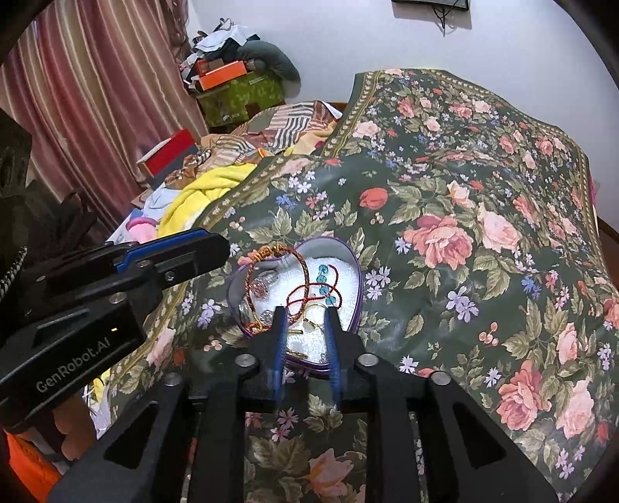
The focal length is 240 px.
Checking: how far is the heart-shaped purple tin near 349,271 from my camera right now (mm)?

172mm

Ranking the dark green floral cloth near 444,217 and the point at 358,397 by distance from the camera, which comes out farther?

the dark green floral cloth near 444,217

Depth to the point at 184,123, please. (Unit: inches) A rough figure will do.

53in

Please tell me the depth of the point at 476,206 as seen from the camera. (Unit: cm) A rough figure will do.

19cm

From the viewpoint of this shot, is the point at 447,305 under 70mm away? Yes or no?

no

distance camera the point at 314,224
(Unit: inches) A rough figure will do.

9in

